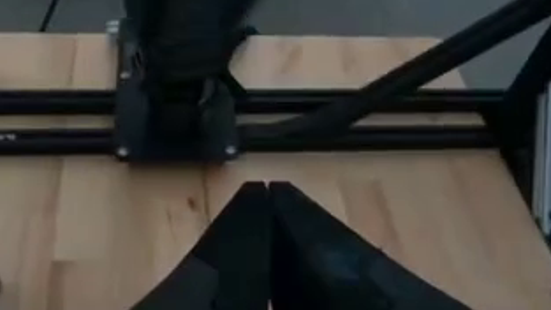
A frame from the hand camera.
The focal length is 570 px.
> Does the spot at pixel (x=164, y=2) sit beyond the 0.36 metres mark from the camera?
No
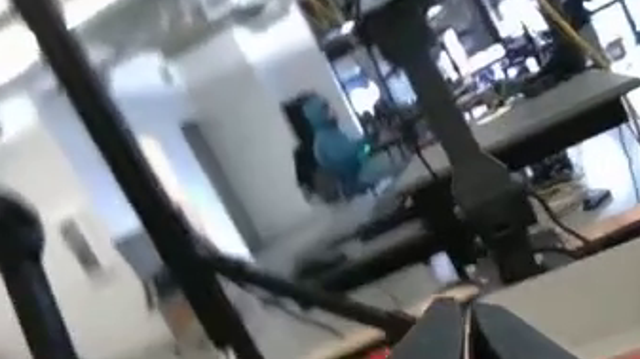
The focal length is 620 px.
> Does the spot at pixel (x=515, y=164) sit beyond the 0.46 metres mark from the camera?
Yes
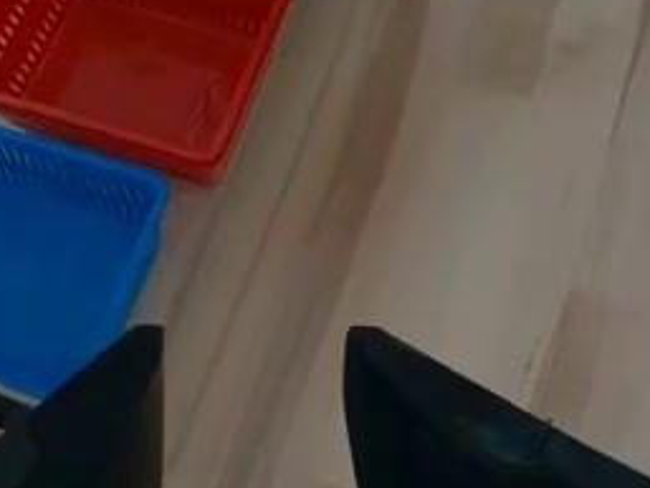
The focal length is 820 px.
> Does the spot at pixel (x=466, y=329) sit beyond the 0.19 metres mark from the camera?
Yes
